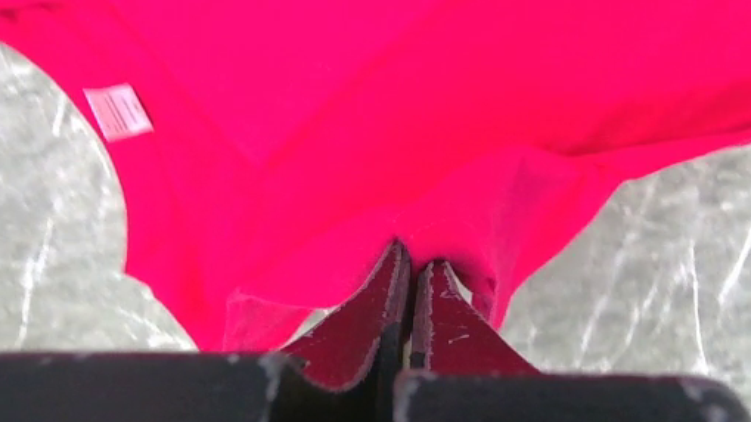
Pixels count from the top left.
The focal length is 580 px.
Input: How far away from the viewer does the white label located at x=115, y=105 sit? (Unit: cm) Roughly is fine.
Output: 30 cm
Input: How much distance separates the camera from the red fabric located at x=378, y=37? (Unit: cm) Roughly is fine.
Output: 31 cm
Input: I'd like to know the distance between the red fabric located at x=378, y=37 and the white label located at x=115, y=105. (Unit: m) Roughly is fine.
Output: 0.14 m
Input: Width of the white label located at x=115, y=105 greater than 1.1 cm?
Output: Yes
